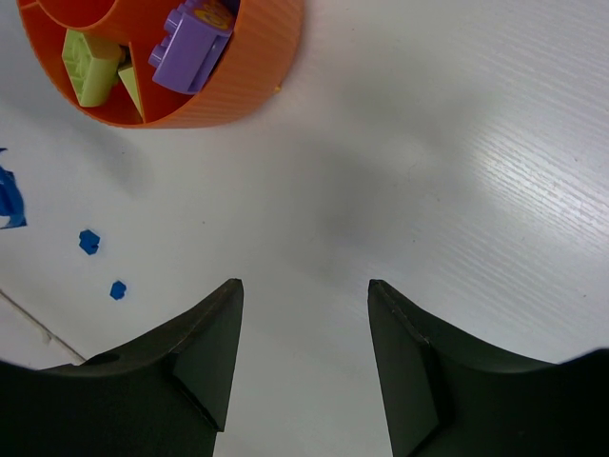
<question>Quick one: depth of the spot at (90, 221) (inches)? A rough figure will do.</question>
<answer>It's roughly 14 inches from the lens.</answer>
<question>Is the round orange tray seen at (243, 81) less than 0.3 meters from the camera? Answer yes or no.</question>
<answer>Yes.</answer>
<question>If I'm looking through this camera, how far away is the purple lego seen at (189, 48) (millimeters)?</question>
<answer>Around 154 millimeters.</answer>
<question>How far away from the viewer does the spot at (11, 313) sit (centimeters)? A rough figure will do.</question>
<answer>Close to 43 centimeters.</answer>
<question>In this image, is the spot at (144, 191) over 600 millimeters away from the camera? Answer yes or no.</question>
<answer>No.</answer>
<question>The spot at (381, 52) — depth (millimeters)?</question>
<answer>Roughly 240 millimeters from the viewpoint.</answer>
